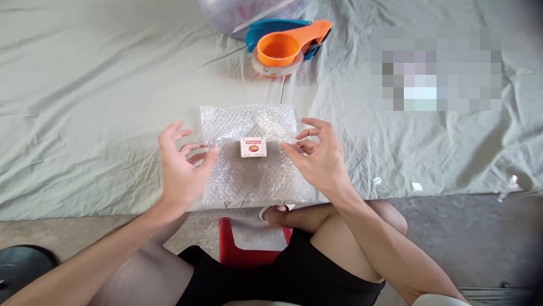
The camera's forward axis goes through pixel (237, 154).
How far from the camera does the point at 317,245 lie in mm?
335

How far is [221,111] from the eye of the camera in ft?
0.923

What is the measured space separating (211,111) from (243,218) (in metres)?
0.754

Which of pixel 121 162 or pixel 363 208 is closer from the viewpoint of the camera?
pixel 363 208

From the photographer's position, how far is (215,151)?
0.217m

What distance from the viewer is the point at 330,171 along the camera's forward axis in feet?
0.573

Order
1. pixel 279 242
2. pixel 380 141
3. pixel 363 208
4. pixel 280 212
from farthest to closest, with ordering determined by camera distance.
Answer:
1. pixel 279 242
2. pixel 280 212
3. pixel 380 141
4. pixel 363 208

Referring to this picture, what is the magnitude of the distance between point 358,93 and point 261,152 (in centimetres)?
29.0

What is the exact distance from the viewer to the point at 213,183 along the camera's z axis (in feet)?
0.823

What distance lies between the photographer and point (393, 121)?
0.946 feet

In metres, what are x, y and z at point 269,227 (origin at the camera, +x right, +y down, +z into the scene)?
(0.177, 0.540, 0.744)

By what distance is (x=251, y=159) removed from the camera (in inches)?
10.65

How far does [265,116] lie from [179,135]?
17.1 centimetres

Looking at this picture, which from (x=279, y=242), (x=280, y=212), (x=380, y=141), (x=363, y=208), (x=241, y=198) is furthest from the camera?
(x=279, y=242)

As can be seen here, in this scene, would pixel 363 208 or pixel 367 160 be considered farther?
pixel 367 160

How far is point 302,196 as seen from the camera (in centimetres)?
24.1

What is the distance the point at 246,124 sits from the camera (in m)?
0.276

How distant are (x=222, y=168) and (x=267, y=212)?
22.58 inches

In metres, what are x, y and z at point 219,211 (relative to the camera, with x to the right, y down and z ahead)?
(-0.104, 0.421, 0.744)

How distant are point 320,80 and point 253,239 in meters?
0.948

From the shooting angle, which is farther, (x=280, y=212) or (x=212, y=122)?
(x=280, y=212)

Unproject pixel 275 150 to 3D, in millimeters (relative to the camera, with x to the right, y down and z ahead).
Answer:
(75, -8, 267)

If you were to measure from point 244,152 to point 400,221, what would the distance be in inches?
14.14
